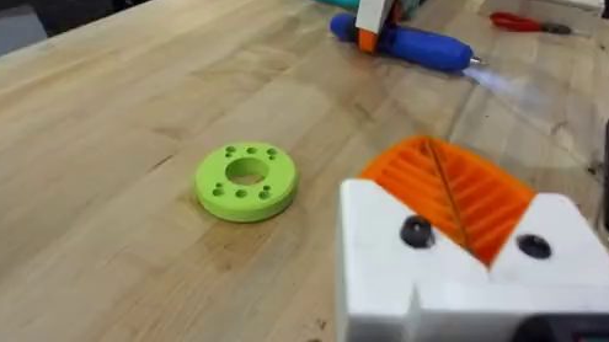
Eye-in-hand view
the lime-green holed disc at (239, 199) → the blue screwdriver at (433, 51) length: 33.8cm.
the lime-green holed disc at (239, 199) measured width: 8.5cm.
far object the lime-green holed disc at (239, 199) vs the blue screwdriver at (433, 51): The blue screwdriver.
